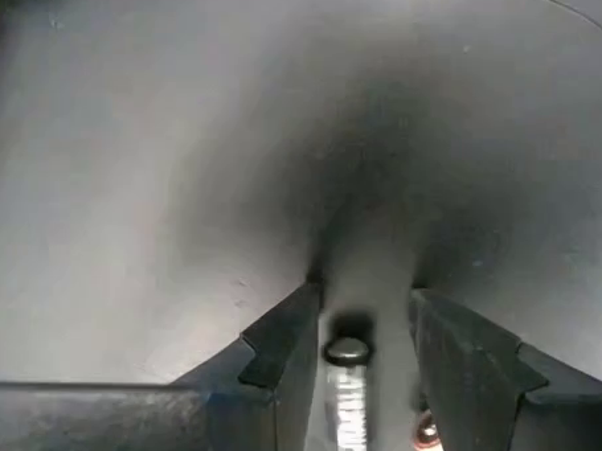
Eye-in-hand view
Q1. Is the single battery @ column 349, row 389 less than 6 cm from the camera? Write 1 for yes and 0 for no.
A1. 0

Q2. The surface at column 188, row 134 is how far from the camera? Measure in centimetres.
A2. Looks like 9.9 cm.

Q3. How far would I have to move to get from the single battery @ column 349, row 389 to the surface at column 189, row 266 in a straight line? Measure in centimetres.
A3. Close to 5.1 cm.

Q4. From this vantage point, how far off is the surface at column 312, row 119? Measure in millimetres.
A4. Around 95 mm.

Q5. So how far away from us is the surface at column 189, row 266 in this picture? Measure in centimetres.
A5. The depth is 10.9 cm.

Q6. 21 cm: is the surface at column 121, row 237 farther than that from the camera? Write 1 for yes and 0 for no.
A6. 0

